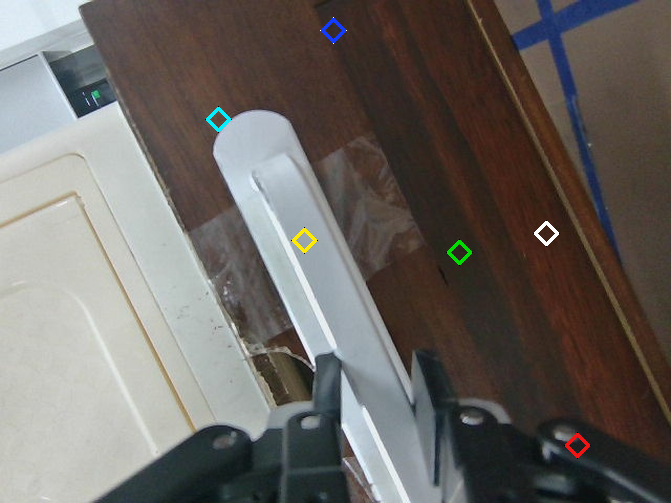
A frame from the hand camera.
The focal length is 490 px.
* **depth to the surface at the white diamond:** 26.9 cm
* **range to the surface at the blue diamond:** 25.9 cm
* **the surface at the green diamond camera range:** 26.3 cm
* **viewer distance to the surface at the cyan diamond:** 17.4 cm
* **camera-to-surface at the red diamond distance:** 9.8 cm
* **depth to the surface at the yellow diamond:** 14.3 cm
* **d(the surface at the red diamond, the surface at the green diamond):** 17.0 cm
